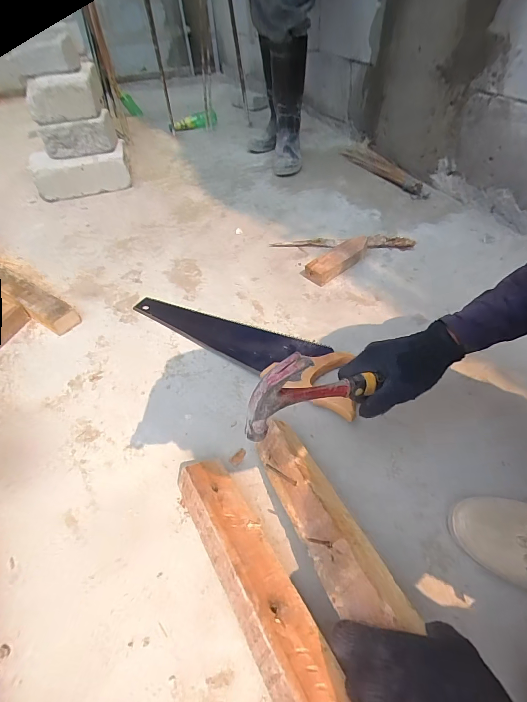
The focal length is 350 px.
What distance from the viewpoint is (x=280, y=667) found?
307mm

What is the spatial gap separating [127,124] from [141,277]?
124.2cm

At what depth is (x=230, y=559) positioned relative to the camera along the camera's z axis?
0.37 m

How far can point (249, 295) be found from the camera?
0.80m

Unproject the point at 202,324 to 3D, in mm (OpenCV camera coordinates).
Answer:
(-128, -56, 740)

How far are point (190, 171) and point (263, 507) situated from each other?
1.28m

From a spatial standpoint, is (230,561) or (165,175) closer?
(230,561)

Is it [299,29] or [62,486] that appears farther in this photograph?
[299,29]

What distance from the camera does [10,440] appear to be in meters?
0.58

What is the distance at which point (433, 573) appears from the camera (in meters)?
0.41

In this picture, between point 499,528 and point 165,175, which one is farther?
point 165,175

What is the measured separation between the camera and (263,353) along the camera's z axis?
0.66 m

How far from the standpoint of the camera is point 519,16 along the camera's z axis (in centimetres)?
79.0

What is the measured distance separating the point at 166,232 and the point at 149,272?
21.3 cm

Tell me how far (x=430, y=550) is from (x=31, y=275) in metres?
1.04

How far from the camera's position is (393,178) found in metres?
1.16

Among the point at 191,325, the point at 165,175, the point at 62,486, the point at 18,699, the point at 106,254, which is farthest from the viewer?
the point at 165,175

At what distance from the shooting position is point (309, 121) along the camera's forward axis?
5.486 feet

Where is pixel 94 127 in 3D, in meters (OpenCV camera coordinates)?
(-0.563, -0.748, 1.172)

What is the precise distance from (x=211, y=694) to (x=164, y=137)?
197.0cm

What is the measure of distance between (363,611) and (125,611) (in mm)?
275

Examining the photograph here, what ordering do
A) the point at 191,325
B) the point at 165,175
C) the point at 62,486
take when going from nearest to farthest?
the point at 62,486
the point at 191,325
the point at 165,175

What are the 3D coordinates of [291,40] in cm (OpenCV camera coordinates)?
(8.6, -97.3, 109.8)
